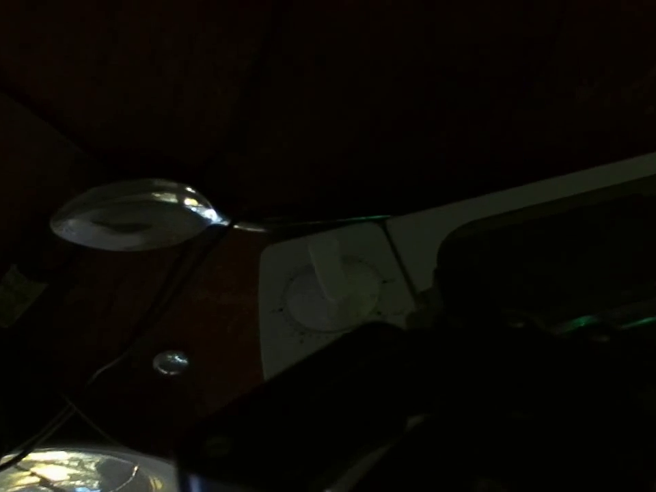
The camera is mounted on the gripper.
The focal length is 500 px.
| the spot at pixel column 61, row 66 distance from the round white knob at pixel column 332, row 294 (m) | 0.13 |
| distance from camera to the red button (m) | No red button in this image |
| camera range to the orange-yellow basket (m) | No orange-yellow basket visible |
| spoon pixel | column 137, row 214 |
